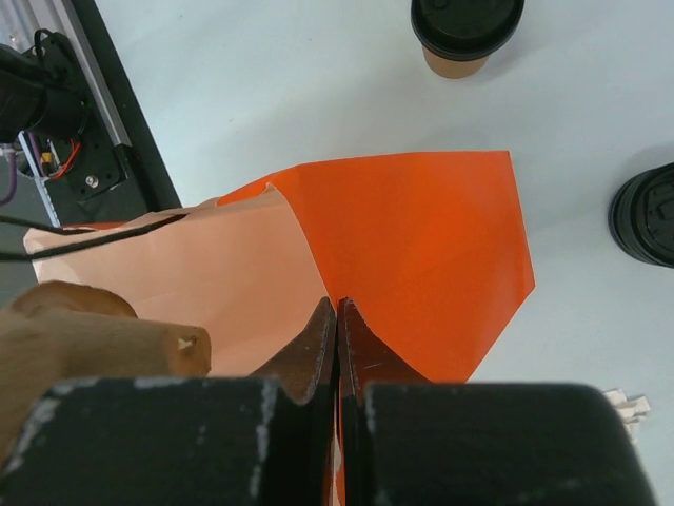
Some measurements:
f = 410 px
<question>Am I right that the spot at <531, 488> is closer to the camera than the spot at <348, 383>, or not?
Options: Yes | No</question>
<answer>Yes</answer>
<question>How far back from the lens is the spot at <158, 174>?
Options: 49 cm | 71 cm | 152 cm | 104 cm</question>
<answer>49 cm</answer>
<question>What's the depth of the spot at <329, 380> in this frame?
Options: 14 cm | 8 cm</question>
<answer>8 cm</answer>
<question>Measure the straight-line distance from the spot at <329, 380> to the spot at <452, 41>.
Options: 56 cm | 33 cm | 97 cm | 168 cm</question>
<answer>33 cm</answer>
<question>Can you tell if the spot at <546, 477> is closer to the camera than the spot at <142, 64>?
Options: No | Yes</question>
<answer>Yes</answer>
<question>Could you estimate how far the spot at <452, 41> is from the camera?
Options: 51 cm | 78 cm | 33 cm</question>
<answer>33 cm</answer>
<question>How far off is the spot at <546, 477> from the spot at <158, 174>?
Options: 31 cm | 53 cm | 89 cm</question>
<answer>53 cm</answer>
<question>What's the distance between the spot at <531, 488> and the spot at <348, 383>?
Options: 20 cm | 2 cm | 10 cm | 5 cm</question>
<answer>5 cm</answer>
